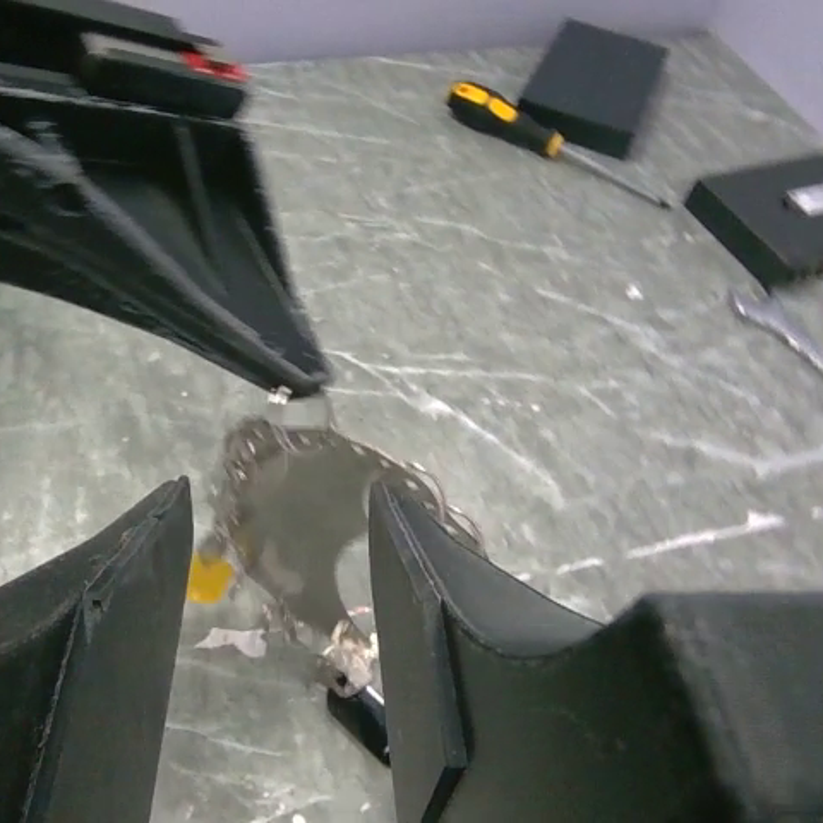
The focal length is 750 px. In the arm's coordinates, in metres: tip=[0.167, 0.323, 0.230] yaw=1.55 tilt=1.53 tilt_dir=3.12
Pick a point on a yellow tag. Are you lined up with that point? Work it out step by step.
Yellow tag: at (208, 582)
Spot straight below the gripper: (263, 760)
Gap right in the image: about -0.031 m
Gap up in the image: about 0.079 m
Image right, in the arm's axes = (cos(yaw), sin(yaw)) = (cos(1.55), sin(1.55)) = (0.021, 1.000)
Image up, in the arm's axes = (-sin(yaw), cos(yaw)) = (-1.000, 0.021)
Move = gap right * image right + gap up * image up = -0.031 * (0.021, 1.000) + 0.079 * (-1.000, 0.021) = (-0.080, -0.029) m
Goal = tip + move = (0.167, 0.323) + (-0.080, -0.029) = (0.087, 0.294) m
Length of the move = sqrt((-0.080)^2 + (-0.029)^2) = 0.085 m
Lined up (within 0.02 m)? 0.085 >= 0.02, so no
